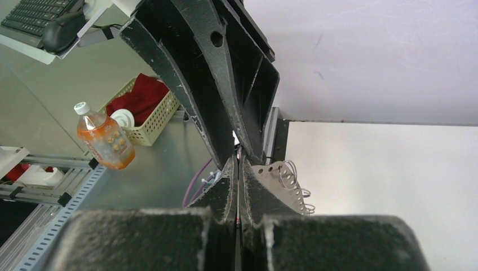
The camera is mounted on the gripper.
Query: How wide must the gripper open to fit around the bottle in meters? Just the number.
Result: 0.091
Query: Which is farther from the spot the photo was taken from, the bottle or the basket?
Result: basket
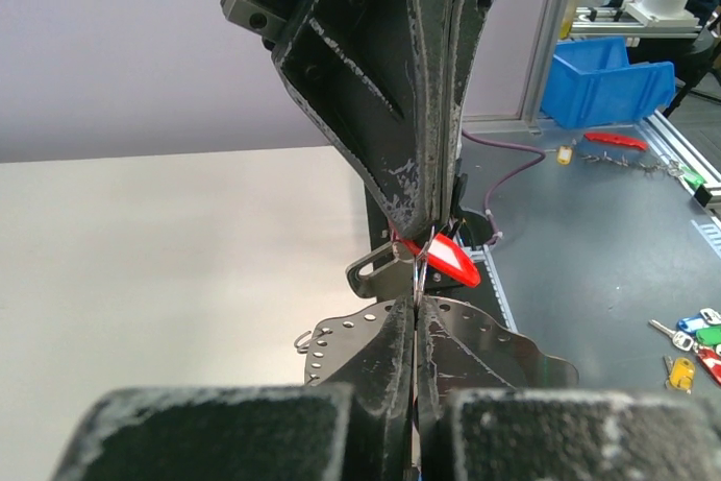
Query: How wide must the gripper open to fit around the blue bin in meters? Just the number.
Result: 0.243
Query: Which is farther from the spot the photo was taken from, the blue bin or the red key at pixel x=715, y=365?
Result: blue bin
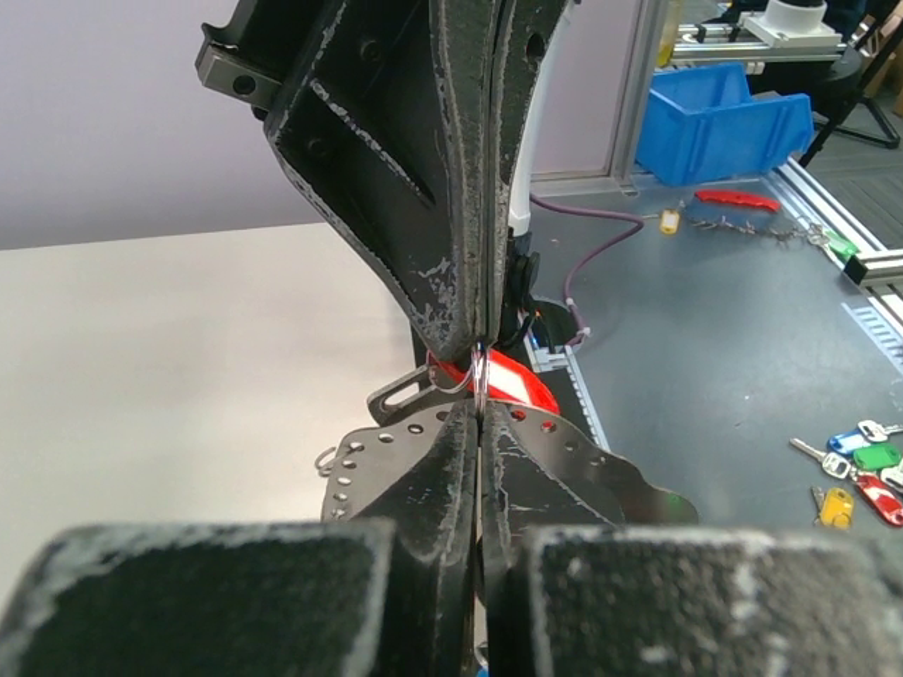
Query: Which is farther from the spot the photo was taken from, the red-headed key at pixel x=872, y=490 or the blue bin?
Result: blue bin
